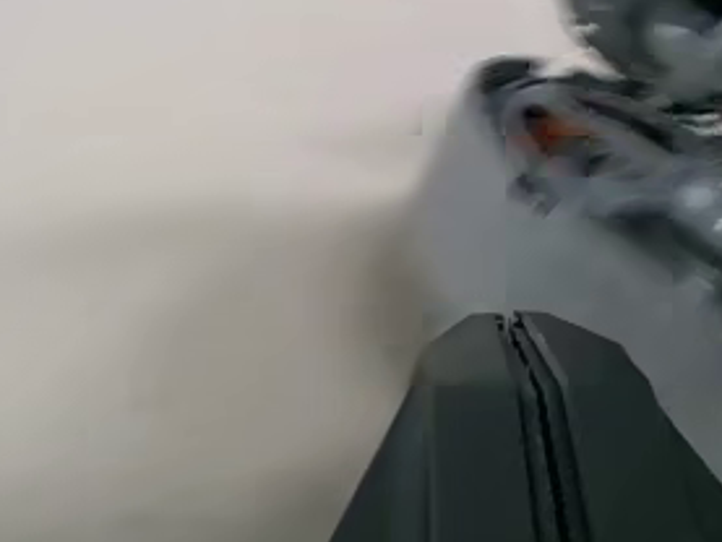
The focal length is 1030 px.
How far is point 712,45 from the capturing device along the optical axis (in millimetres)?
151

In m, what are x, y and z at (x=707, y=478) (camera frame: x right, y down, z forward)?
(0.024, 0.014, 0.068)

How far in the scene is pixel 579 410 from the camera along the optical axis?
0.073 m

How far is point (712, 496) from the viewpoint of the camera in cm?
6.7

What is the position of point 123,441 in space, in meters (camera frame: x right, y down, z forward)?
(-0.032, 0.024, 0.143)

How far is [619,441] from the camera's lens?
0.070 m

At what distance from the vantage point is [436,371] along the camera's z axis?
81 millimetres

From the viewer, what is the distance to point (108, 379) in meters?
0.153

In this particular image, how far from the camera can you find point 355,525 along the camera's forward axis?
70 millimetres

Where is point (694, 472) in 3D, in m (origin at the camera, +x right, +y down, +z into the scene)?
(0.023, 0.014, 0.068)

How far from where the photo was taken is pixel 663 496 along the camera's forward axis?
0.066 meters

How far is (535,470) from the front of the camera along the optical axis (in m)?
0.068
